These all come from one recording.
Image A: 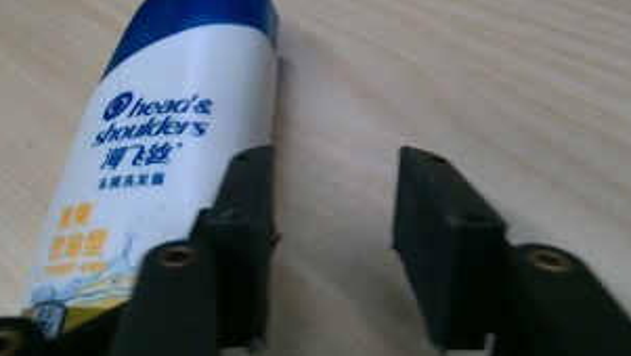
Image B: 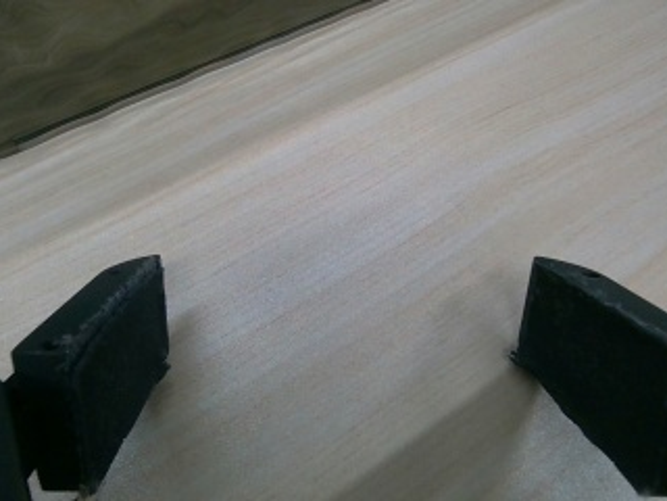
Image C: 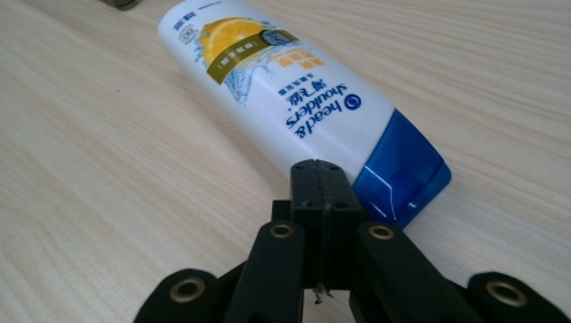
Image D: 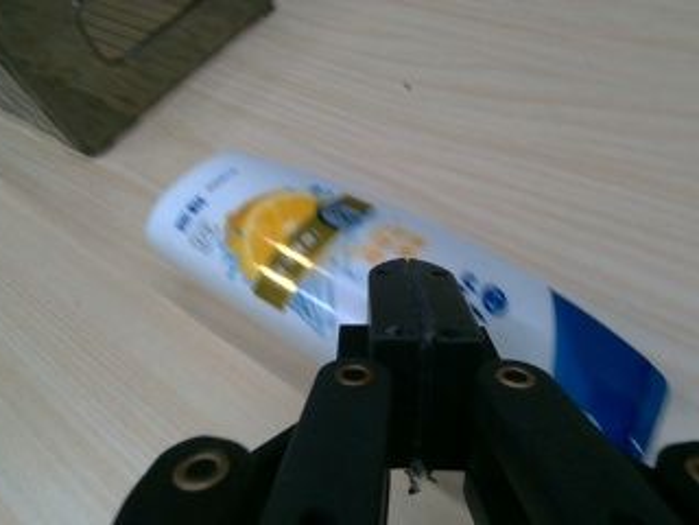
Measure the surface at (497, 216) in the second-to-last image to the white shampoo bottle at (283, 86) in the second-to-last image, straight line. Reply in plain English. Around 11 centimetres, point to point.
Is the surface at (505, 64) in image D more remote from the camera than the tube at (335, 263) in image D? Yes
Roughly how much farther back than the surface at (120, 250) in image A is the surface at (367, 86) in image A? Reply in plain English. 6 centimetres farther.
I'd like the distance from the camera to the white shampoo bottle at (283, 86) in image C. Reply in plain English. 13 centimetres from the camera.
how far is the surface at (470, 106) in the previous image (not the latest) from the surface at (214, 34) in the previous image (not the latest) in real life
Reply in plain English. Close to 14 centimetres.
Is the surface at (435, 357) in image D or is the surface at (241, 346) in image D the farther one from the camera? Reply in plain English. The surface at (241, 346) in image D is the more distant one.
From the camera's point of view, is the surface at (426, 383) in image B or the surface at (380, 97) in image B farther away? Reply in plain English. The surface at (380, 97) in image B, it's more distant.
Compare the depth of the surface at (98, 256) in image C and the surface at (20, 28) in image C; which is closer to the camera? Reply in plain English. The surface at (98, 256) in image C is closer to the camera.
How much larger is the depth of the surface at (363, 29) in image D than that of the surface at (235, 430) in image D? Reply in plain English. 11 centimetres farther.
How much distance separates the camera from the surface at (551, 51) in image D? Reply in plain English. 23 centimetres from the camera.
